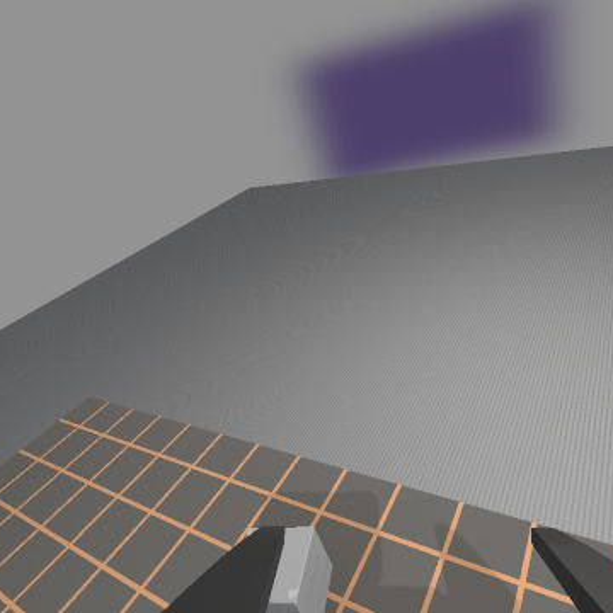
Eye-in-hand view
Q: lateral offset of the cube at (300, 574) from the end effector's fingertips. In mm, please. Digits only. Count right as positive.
-54
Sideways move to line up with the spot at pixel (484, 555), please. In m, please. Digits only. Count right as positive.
0.083
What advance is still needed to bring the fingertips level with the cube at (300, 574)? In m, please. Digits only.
0.160
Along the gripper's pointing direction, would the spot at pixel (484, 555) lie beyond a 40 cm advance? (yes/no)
No
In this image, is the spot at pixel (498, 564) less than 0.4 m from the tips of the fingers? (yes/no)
Yes
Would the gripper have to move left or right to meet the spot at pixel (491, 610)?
right
